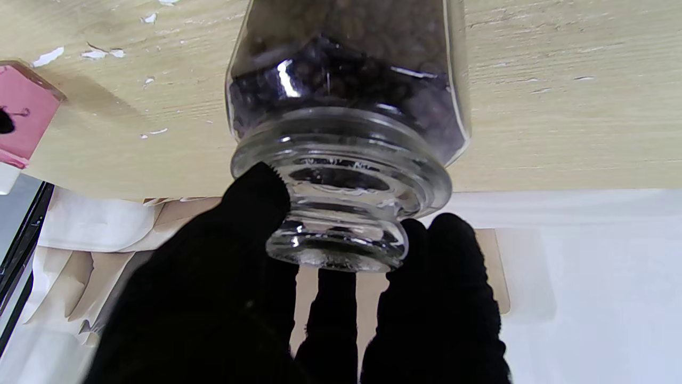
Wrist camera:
In the real scene, the spot at [149, 154] and the spot at [635, 351] are separated by 68.0 centimeters, point to point.
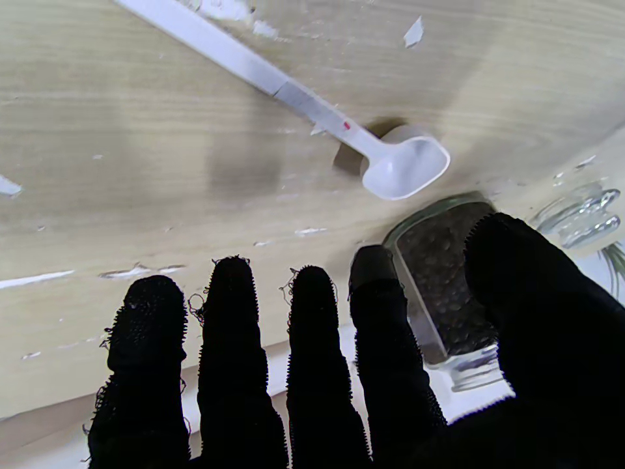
In the real scene, the spot at [359, 185] and the spot at [125, 81] are separated by 14.8 centimeters, point to point.
